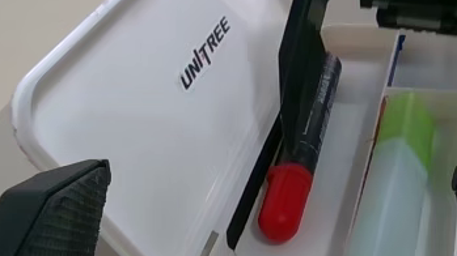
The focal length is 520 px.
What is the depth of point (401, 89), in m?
0.247
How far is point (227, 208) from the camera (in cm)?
22.0
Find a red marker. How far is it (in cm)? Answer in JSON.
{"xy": [296, 153], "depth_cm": 22.7}
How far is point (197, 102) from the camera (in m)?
0.218
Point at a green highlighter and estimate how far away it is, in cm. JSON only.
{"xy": [386, 218], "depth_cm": 19.6}
